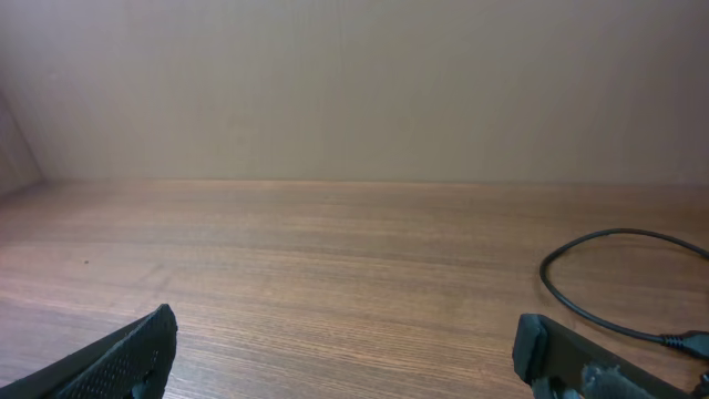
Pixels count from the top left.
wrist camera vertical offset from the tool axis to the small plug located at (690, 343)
14.4 centimetres down
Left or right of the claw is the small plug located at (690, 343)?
right
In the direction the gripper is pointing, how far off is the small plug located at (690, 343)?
about 13.4 centimetres
